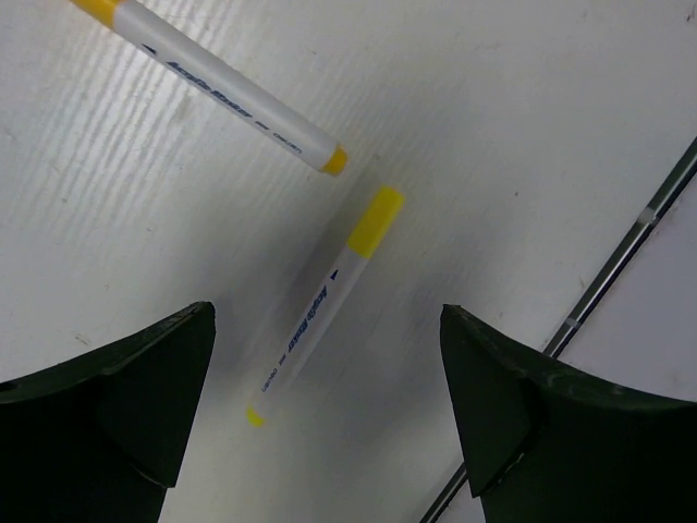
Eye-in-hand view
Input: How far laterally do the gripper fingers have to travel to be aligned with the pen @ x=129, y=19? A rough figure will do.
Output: 7 cm left
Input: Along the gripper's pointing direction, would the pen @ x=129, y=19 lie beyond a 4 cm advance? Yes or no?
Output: yes
